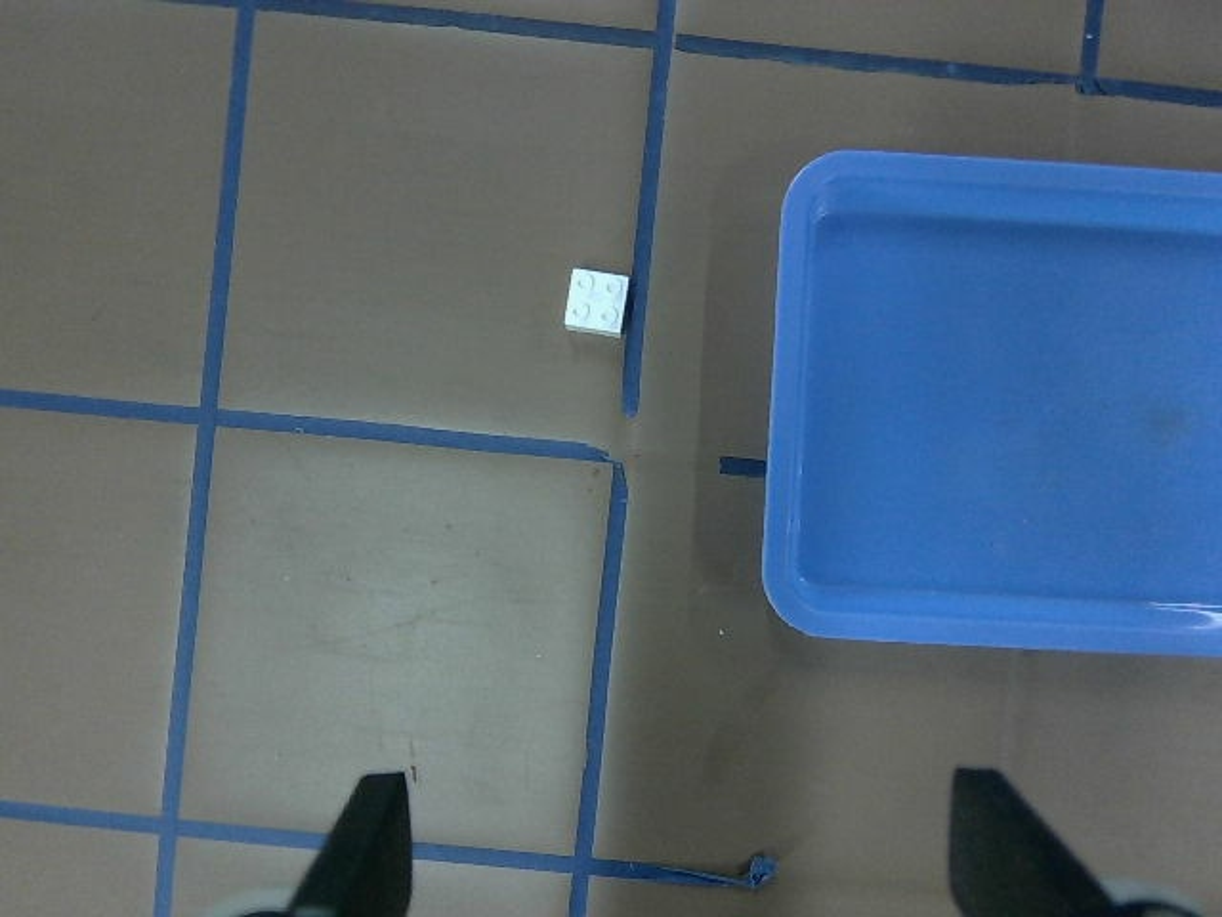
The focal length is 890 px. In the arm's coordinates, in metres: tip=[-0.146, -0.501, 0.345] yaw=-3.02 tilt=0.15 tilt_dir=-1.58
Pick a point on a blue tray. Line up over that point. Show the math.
Blue tray: at (995, 447)
Going straight down, the gripper lands at: (632, 581)
Offset right in the picture ~ 0.211 m
Offset up in the picture ~ 0.073 m
Picture right, in the arm's axes = (cos(yaw), sin(yaw)) = (cos(-3.02), sin(-3.02)) = (-0.993, -0.121)
Picture up, in the arm's axes = (-sin(yaw), cos(yaw)) = (0.121, -0.993)
Move = offset right * picture right + offset up * picture up = 0.211 * (-0.993, -0.121) + 0.073 * (0.121, -0.993) = (-0.201, -0.098) m
Goal = tip + move = (-0.146, -0.501) + (-0.201, -0.098) = (-0.347, -0.599) m
Length of the move = sqrt((-0.201)**2 + (-0.098)**2) = 0.224 m
Already lined up (within 0.02 m)? 0.224 >= 0.02, so no
